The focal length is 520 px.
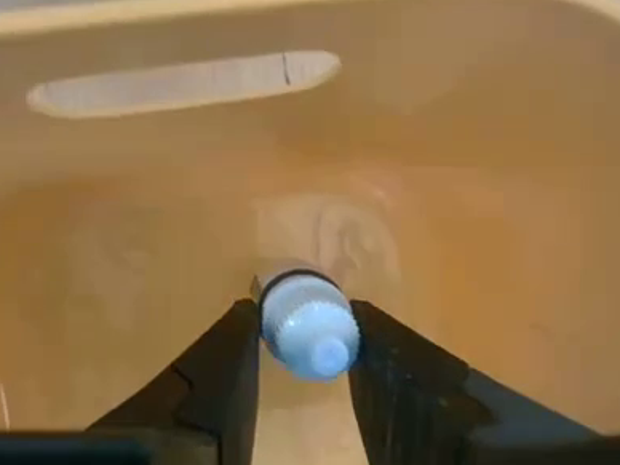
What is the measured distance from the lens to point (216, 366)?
7.4 cm

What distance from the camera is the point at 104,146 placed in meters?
0.102

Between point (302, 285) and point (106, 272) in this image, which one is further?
point (106, 272)

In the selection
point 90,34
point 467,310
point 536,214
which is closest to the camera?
point 90,34

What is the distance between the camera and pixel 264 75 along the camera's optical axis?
141 mm

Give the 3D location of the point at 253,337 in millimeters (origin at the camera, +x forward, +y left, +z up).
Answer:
(89, 10, -18)

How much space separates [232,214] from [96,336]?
4.8 cm

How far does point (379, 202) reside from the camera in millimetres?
145

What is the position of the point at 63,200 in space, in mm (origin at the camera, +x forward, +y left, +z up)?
(123, 62, 8)

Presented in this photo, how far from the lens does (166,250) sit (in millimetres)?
133

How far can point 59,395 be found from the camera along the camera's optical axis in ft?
0.413

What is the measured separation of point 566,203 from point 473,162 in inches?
0.84

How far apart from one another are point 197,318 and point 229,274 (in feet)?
0.048

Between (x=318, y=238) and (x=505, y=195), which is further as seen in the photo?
(x=318, y=238)

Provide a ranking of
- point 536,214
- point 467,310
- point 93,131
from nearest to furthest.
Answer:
1. point 93,131
2. point 536,214
3. point 467,310

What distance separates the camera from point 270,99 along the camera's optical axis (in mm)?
97

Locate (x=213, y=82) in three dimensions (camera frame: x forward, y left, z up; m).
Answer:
(0.138, 0.026, 0.040)

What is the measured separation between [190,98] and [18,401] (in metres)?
0.091

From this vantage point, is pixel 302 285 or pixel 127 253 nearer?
pixel 302 285

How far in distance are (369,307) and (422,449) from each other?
3.6cm

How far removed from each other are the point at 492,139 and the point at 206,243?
0.237ft

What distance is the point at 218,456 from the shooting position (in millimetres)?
57

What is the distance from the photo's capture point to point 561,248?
111 mm
